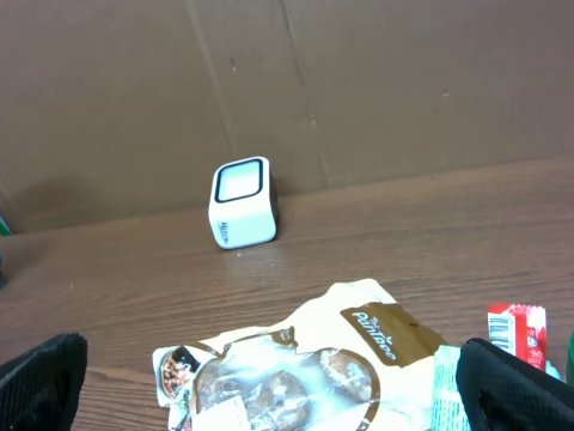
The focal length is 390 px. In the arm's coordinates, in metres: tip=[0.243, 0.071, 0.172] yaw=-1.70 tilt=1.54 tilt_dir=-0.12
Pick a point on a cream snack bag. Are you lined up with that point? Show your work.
Cream snack bag: pixel (301, 364)
Spot straight below the gripper: below the image
Offset right in the image ≈ -0.025 m
Offset up in the image ≈ 0.149 m
Image right, in the arm's axes = (cos(yaw), sin(yaw)) = (cos(-1.70), sin(-1.70)) = (-0.129, -0.992)
Image up, in the arm's axes = (-sin(yaw), cos(yaw)) = (0.992, -0.129)
Move = offset right × image right + offset up × image up = -0.025 × (-0.129, -0.992) + 0.149 × (0.992, -0.129) = (0.151, 0.006) m
New position = tip + move = (0.243, 0.071) + (0.151, 0.006) = (0.394, 0.077) m
Distance to move = √(0.151² + 0.006²) = 0.151 m
Lined up (within 0.02 m)? 0.151 ≥ 0.02, so no
